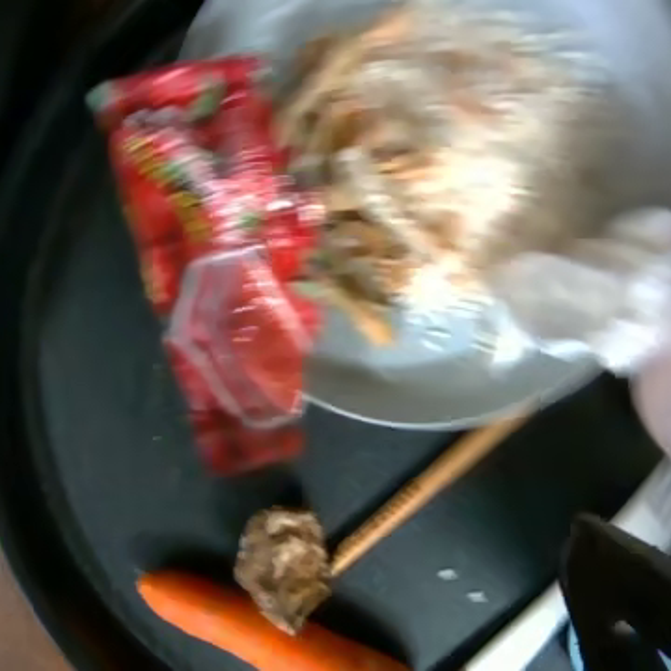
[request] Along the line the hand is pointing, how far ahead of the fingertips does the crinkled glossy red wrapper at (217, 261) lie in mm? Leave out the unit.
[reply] 98
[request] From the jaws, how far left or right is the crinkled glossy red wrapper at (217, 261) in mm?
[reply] 16 left
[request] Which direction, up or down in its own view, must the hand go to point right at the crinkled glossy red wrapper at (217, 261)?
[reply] up
